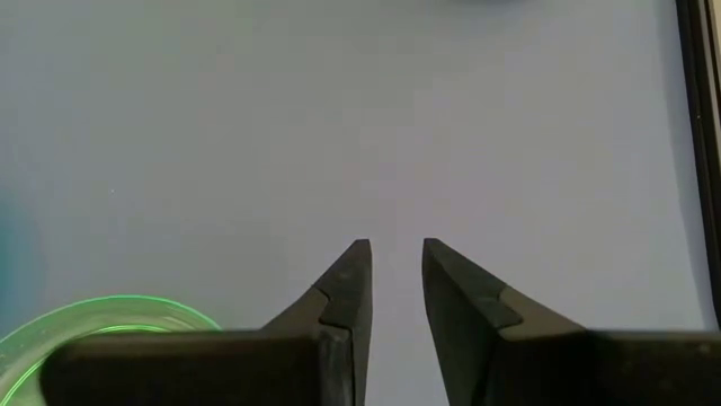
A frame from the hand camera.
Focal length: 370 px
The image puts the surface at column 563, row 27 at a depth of thirteen inches.
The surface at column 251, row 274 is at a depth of nine inches.
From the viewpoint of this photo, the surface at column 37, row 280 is eight inches away.
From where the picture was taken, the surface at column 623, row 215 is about twelve inches away.
